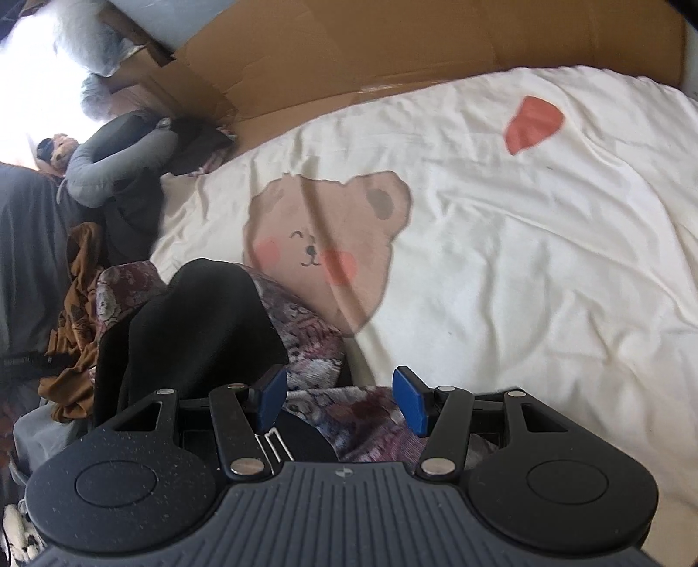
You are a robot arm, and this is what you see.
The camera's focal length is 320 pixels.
Question: Can you tell how far the cream bear-print bed cover at <524, 244> is from the camera? Answer in a sentence.
Answer: In this image, the depth of the cream bear-print bed cover at <524, 244> is roughly 192 mm.

Question: The spot at <490, 92> and the spot at <234, 189>: which one is nearer to the camera? Answer in a sentence.
Answer: Checking the spot at <490, 92> against the spot at <234, 189>, the one with less depth is the spot at <490, 92>.

Question: How far are the spot at <490, 92> and the cream bear-print bed cover at <524, 244> from each other? Answer in a sentence.
Answer: The distance separating the spot at <490, 92> and the cream bear-print bed cover at <524, 244> is roughly 176 mm.

Question: Camera-to-spot at <573, 489> range? Answer in a sentence.
Answer: From the viewpoint of this photo, the spot at <573, 489> is 43 mm away.

Question: Which sits in front relative to the camera, the spot at <499, 197> or the spot at <210, 411>? Answer in a sentence.
Answer: Of the spot at <499, 197> and the spot at <210, 411>, the lower depth value goes to the spot at <210, 411>.

Question: Guess how far the spot at <412, 357> is from the lens. Answer in a sentence.
Answer: In camera coordinates, the spot at <412, 357> has a depth of 205 mm.

Question: How much distance lies between the spot at <234, 189> and the spot at <210, 411>, point to point? Answer in a sentence.
Answer: In the real scene, the spot at <234, 189> and the spot at <210, 411> are separated by 379 mm, point to point.

